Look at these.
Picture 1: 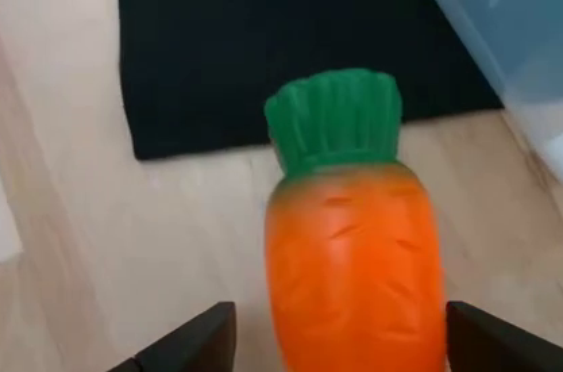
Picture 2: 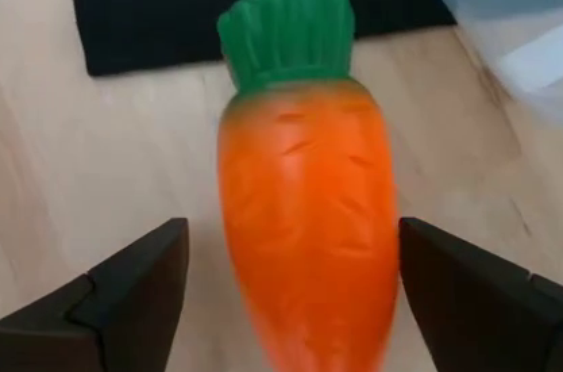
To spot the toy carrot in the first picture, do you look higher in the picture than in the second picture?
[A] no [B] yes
[A]
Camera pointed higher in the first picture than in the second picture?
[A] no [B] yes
[B]
